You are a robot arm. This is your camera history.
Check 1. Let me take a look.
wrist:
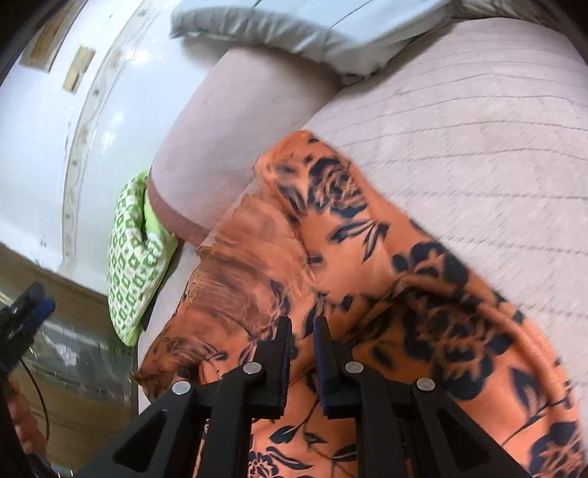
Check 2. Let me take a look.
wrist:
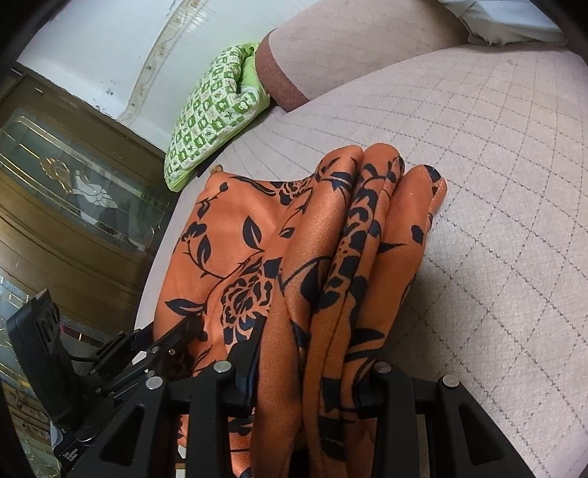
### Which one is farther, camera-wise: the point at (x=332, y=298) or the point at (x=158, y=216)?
The point at (x=158, y=216).

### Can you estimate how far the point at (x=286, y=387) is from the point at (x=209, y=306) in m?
~0.118 metres.

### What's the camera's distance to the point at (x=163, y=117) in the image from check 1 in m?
~0.545 metres.

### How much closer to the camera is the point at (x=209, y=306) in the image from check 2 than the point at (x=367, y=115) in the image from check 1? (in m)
0.066 metres.

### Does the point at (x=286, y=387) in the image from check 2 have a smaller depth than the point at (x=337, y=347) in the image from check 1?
Yes.

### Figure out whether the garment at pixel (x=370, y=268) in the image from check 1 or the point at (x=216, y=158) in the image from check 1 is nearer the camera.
The garment at pixel (x=370, y=268) in the image from check 1.

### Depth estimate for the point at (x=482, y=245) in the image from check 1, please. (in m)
~0.098 metres.

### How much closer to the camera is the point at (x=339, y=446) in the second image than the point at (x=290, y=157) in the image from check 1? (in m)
0.145 metres.

